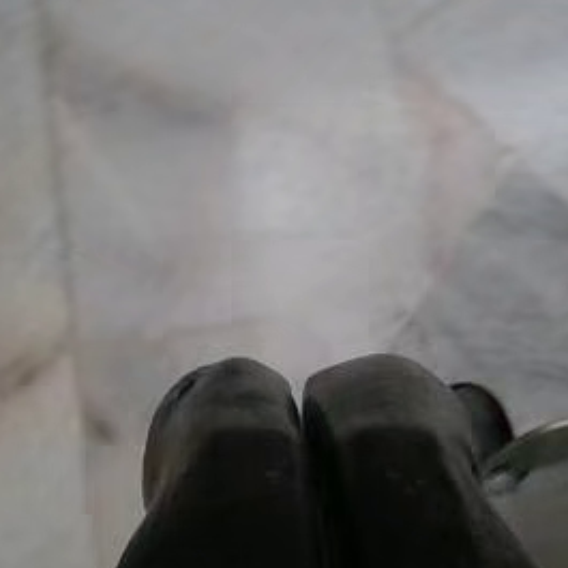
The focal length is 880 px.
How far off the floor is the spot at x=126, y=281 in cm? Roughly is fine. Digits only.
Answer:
0
